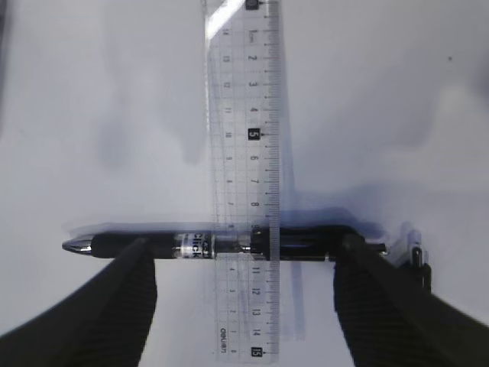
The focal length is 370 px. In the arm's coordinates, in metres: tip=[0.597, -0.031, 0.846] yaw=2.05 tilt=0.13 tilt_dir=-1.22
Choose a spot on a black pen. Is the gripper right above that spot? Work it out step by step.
Black pen: at (222, 244)
Spot straight below the gripper: (253, 187)
Error right in the picture ≈ -0.013 m
Error up in the picture ≈ -0.028 m
Picture right, in the arm's axes = (cos(yaw), sin(yaw)) = (cos(2.05), sin(2.05)) = (-0.461, 0.887)
Picture up, in the arm's axes = (-sin(yaw), cos(yaw)) = (-0.887, -0.461)
Move = error right × picture right + error up × picture up = -0.013 × (-0.461, 0.887) + (-0.028) × (-0.887, -0.461) = (0.031, 0.001) m
New position = tip + move = (0.597, -0.031) + (0.031, 0.001) = (0.628, -0.030) m
Distance to move = √(0.031² + 0.001²) = 0.031 m
Lined up (within 0.02 m)? 0.031 ≥ 0.02, so no
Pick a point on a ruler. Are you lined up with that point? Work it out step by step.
Ruler: at (242, 152)
Spot straight below the gripper: (253, 187)
Error right in the picture ≈ -0.005 m
Error up in the picture ≈ 0.015 m
Picture right, in the arm's axes = (cos(yaw), sin(yaw)) = (cos(2.05), sin(2.05)) = (-0.461, 0.887)
Picture up, in the arm's axes = (-sin(yaw), cos(yaw)) = (-0.887, -0.461)
Move = error right × picture right + error up × picture up = -0.005 × (-0.461, 0.887) + 0.015 × (-0.887, -0.461) = (-0.011, -0.011) m
New position = tip + move = (0.597, -0.031) + (-0.011, -0.011) = (0.586, -0.042) m
Distance to move = √((-0.011)² + (-0.011)²) = 0.016 m
Lined up (within 0.02 m)? 0.016 < 0.02, so yes
